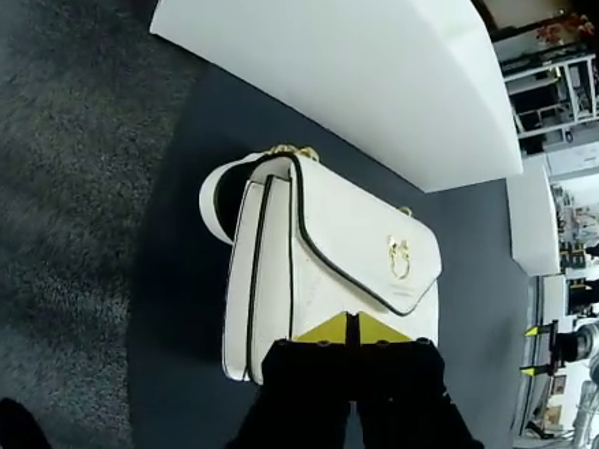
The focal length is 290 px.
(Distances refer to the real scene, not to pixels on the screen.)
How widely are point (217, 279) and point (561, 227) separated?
232.61 inches

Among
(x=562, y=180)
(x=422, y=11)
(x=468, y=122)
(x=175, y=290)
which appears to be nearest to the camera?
(x=422, y=11)

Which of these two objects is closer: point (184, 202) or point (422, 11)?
point (422, 11)

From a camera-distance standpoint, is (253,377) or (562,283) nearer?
(253,377)

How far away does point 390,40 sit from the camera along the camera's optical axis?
150 millimetres

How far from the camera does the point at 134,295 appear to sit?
0.156 meters

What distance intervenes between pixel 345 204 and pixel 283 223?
4.2cm

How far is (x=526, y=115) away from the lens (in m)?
2.949

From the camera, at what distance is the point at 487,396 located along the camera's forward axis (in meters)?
0.488

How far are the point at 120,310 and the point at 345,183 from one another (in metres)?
0.164

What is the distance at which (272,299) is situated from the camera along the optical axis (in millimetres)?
139

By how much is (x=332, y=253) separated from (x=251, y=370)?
0.076m

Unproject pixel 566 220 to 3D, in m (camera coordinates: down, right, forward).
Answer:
(-0.018, 4.823, 3.592)

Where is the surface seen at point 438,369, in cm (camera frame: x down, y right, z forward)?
(4.6, 4.1, 7.3)

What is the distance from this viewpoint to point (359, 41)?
0.158 metres

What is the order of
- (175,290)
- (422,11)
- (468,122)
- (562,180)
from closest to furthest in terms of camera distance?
(422,11)
(175,290)
(468,122)
(562,180)

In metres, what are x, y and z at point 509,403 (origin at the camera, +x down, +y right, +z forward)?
(0.621, 0.659, 0.633)

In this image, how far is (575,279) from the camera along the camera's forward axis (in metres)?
3.089

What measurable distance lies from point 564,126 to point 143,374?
452.3 centimetres

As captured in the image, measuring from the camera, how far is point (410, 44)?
0.150 m

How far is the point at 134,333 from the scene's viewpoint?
151mm

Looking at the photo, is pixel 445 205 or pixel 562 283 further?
pixel 562 283

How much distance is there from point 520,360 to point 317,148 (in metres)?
1.069
